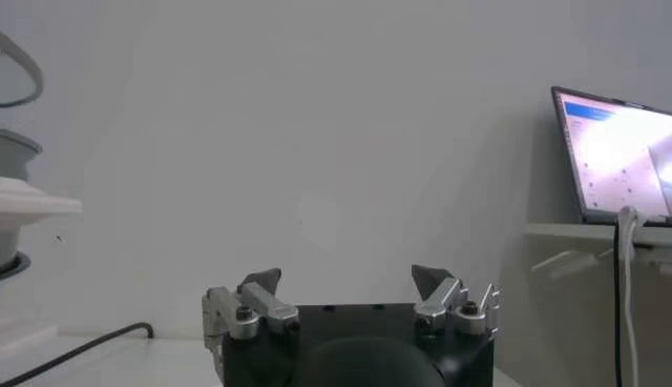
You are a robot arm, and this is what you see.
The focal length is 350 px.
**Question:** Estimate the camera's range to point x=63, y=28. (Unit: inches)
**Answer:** ~18.4 in

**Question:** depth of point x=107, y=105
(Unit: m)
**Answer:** ~0.483 m

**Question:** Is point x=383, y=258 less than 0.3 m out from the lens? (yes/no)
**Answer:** No

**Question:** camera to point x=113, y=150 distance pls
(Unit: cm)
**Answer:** ~48.7 cm

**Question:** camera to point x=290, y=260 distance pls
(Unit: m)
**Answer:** ~0.547 m

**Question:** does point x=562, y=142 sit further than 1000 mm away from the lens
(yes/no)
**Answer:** No

